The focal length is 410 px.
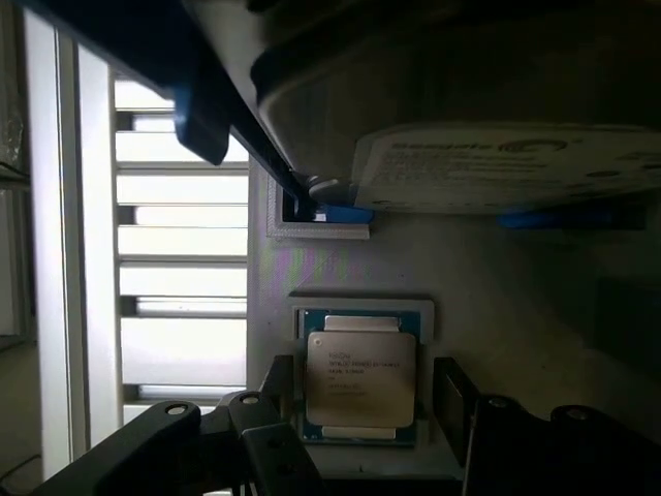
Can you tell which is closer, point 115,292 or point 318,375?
point 318,375

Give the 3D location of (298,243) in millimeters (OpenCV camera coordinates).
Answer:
(-12, -4, 166)

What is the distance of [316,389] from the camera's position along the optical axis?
15.7cm

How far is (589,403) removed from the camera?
167mm

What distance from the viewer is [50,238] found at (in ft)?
0.575

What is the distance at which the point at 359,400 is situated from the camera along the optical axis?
15.7 centimetres

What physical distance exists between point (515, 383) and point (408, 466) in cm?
5.7

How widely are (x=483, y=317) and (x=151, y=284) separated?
14.3 cm

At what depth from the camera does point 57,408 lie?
18.0cm

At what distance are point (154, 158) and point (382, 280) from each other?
0.111 meters

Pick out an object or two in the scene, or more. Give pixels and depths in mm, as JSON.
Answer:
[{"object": "cpu", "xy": [360, 379], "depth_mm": 156}, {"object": "hard drive", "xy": [496, 166], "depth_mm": 65}]

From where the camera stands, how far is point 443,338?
167mm

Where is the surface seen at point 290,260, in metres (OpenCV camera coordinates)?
(-0.016, 0.003, 0.167)

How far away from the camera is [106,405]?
0.596 feet

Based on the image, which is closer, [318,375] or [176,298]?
[318,375]

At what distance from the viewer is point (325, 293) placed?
0.167 metres

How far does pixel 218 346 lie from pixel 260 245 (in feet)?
0.165

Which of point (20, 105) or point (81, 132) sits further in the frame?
point (20, 105)
